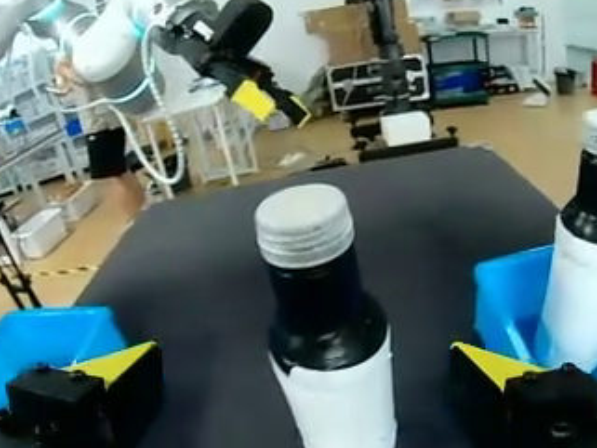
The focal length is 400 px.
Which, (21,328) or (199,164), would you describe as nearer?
(21,328)

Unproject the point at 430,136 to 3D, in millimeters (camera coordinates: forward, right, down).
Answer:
(2479, 876, -583)

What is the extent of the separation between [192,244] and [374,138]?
2.500 m

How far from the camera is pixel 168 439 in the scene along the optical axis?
0.935 feet

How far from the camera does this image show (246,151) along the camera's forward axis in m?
3.112

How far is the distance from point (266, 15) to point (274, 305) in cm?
33.6

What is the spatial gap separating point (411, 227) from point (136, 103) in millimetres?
451

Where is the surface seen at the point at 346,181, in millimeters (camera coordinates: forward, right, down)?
(665, 82, -73)

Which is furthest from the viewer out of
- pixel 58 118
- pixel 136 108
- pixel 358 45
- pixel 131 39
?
pixel 58 118

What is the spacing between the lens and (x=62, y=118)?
13.341 ft

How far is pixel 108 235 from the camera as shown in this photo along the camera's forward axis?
8.228 ft

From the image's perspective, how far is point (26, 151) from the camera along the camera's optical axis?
2.541 meters

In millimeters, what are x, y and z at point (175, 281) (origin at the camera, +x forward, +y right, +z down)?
(501, -163, 76)

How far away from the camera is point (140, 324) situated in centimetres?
43.0

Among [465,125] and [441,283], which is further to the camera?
[465,125]

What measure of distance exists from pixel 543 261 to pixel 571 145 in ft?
9.163

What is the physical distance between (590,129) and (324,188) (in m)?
0.157

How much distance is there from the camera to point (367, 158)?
8.169ft

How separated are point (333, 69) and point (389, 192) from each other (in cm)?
329.4

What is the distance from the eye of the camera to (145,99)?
0.567 meters

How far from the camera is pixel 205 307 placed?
44.2cm

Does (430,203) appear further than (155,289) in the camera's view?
Yes

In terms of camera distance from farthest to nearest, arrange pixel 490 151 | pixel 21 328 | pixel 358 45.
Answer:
pixel 358 45 > pixel 490 151 > pixel 21 328
